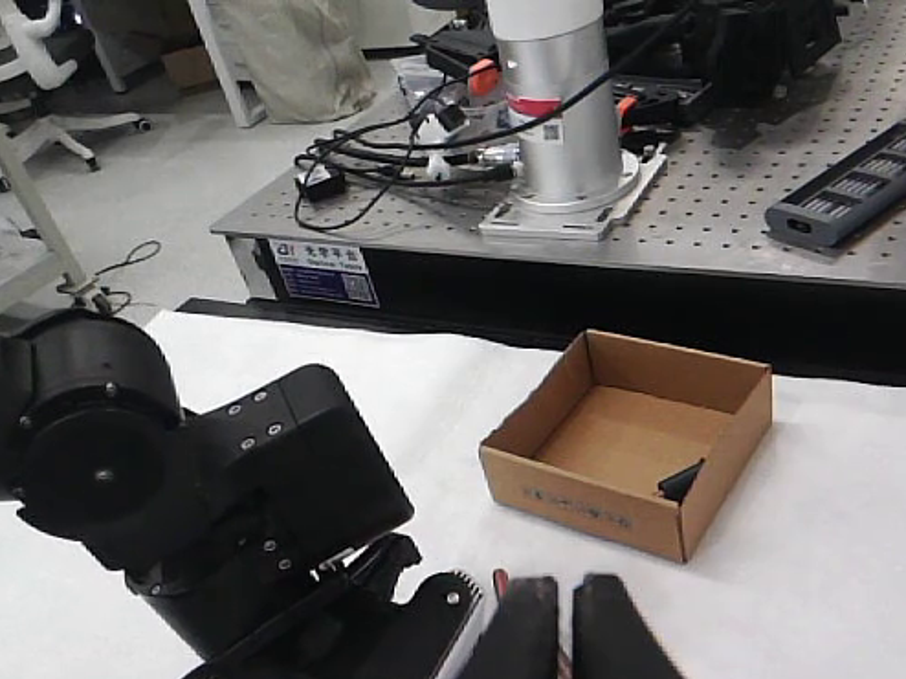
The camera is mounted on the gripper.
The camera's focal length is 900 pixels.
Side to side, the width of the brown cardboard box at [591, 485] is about 15.8 cm.
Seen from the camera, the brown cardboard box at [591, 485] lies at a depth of 54.5 cm.
